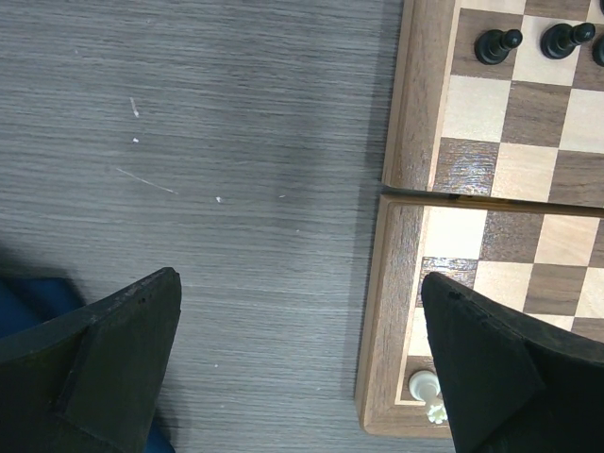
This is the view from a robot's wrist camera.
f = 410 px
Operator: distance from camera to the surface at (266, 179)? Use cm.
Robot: 23.4
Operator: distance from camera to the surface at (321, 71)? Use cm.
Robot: 22.0
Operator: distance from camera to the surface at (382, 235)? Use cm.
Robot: 21.8
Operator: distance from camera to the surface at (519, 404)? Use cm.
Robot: 8.0
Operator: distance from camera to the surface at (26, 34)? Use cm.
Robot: 21.5
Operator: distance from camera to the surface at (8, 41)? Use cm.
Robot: 21.6
